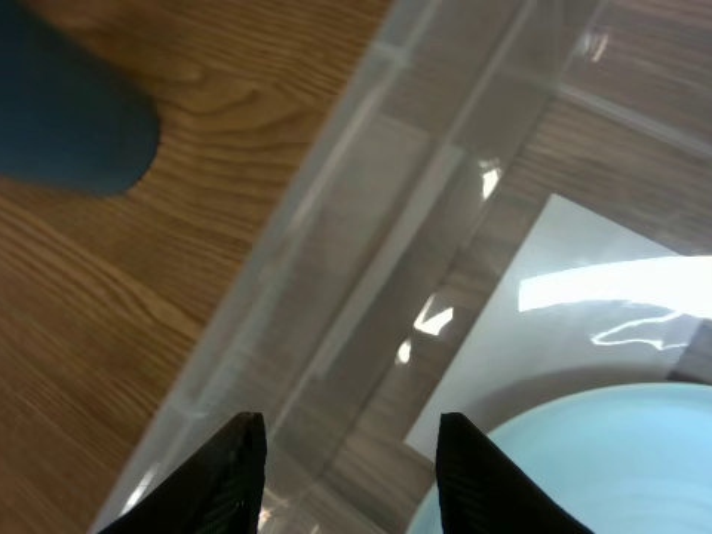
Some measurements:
The distance separating the surface at x=189, y=484 and the surface at x=276, y=42 is roughly 241 mm.
In camera coordinates, the surface at x=359, y=463 has a depth of 221 mm.
In this photo, of the surface at x=499, y=364 and the surface at x=276, y=42, the one closer to the camera is the surface at x=499, y=364.
The difference in camera distance, the surface at x=709, y=125 minus the surface at x=189, y=484, is 130 mm.
Measured in 3D, the distance from the surface at x=417, y=344 to the surface at x=709, y=125 is 148 mm.
The distance between the camera and the surface at x=417, y=344 comes out to 218 mm.
